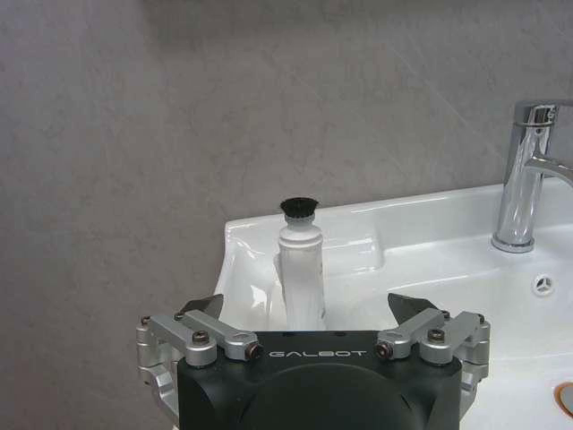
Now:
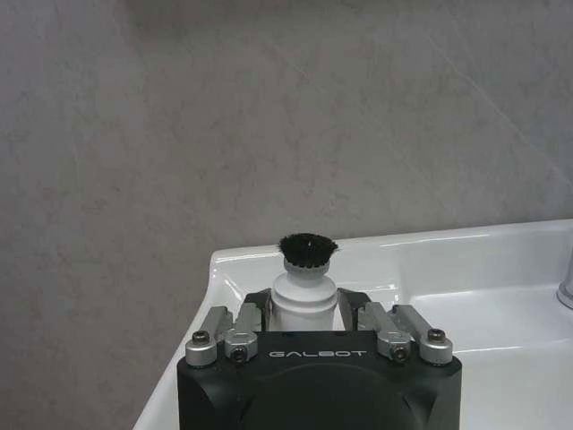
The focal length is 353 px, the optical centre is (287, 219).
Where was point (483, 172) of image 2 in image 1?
[436, 150]
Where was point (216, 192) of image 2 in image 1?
[226, 173]
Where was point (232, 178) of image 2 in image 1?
[239, 161]
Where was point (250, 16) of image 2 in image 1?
[251, 30]
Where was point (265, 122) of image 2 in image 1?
[265, 115]
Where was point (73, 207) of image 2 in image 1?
[104, 191]
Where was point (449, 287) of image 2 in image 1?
[413, 240]
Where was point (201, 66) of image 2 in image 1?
[212, 71]
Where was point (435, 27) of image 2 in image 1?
[396, 38]
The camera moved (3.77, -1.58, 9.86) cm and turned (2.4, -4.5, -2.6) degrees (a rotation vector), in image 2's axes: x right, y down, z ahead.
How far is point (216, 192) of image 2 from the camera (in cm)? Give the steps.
Same point in image 1: (226, 173)
Lens distortion: small
With the camera's turn undone = (226, 173) rotated by (-2.4, 4.5, 2.6) degrees = (256, 186)
Parallax in x = 256 - 216 = 40 px
Pixels from centre = 256 - 287 = -31 px
Depth = (focal length · move right - pixels from centre · move ahead) / parallax = (353 · 3.77 - (-31) · 9.86) / 40 = (1330.81 - (-305.66)) / 40 = 1636.47 / 40 = 40.9 cm
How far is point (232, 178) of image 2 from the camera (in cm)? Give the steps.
Same point in image 1: (239, 161)
Lens distortion: small
With the camera's turn undone = (239, 161) rotated by (-2.4, 4.5, 2.6) degrees = (269, 175)
Parallax in x = 269 - 232 = 37 px
Pixels from centre = 269 - 287 = -18 px
Depth = (focal length · move right - pixels from centre · move ahead) / parallax = (353 · 3.77 - (-18) · 9.86) / 37 = (1330.81 - (-177.48)) / 37 = 1508.29 / 37 = 40.8 cm
